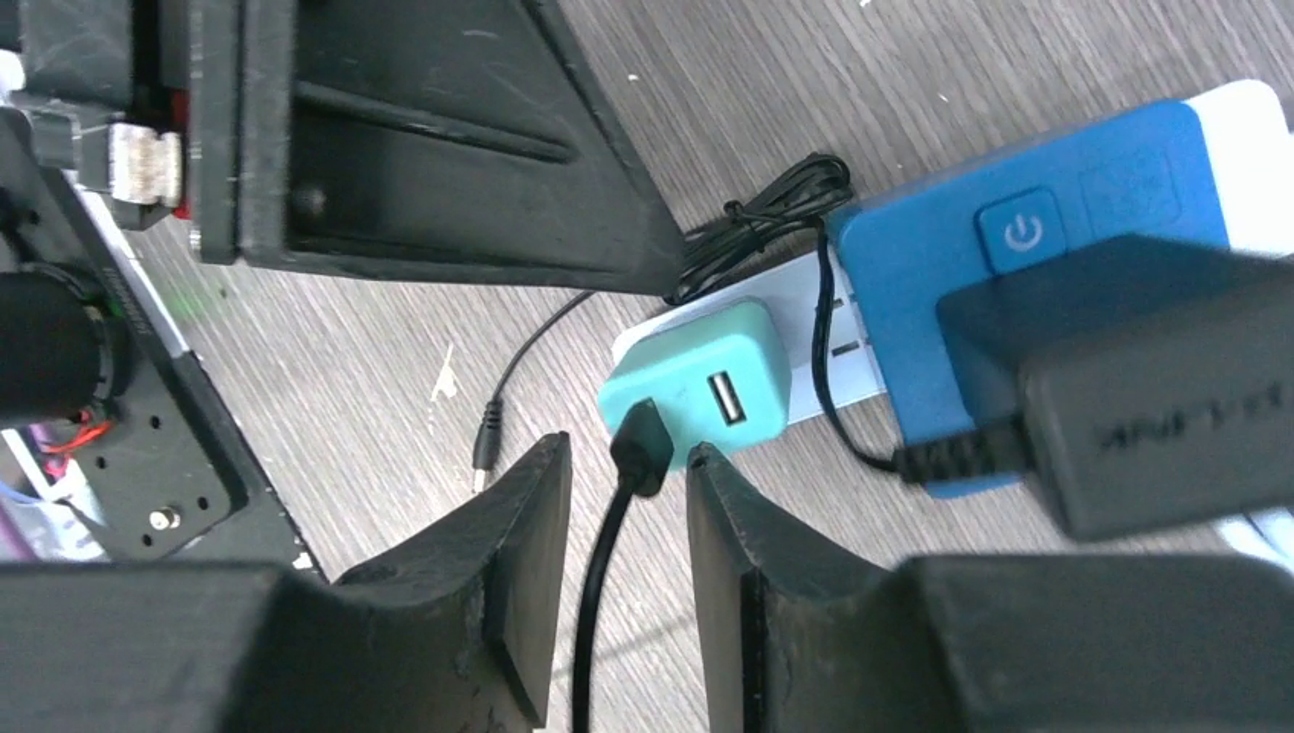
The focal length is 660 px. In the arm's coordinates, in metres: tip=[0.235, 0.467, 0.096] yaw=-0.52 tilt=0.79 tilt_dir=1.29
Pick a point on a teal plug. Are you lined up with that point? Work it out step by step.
Teal plug: at (707, 367)
Spot straight below the gripper: (625, 454)
Offset right in the picture ≈ 0.019 m
Offset up in the picture ≈ 0.020 m
Picture right, in the arm's axes = (cos(yaw), sin(yaw)) = (cos(-0.52), sin(-0.52)) = (0.868, -0.497)
Picture up, in the arm's axes = (-sin(yaw), cos(yaw)) = (0.497, 0.868)
Move = offset right * picture right + offset up * picture up = 0.019 * (0.868, -0.497) + 0.020 * (0.497, 0.868) = (0.026, 0.008) m
Goal = tip + move = (0.235, 0.467) + (0.026, 0.008) = (0.261, 0.475) m
Length of the move = sqrt(0.026^2 + 0.008^2) = 0.027 m
Lined up (within 0.02 m)? 0.027 >= 0.02, so no
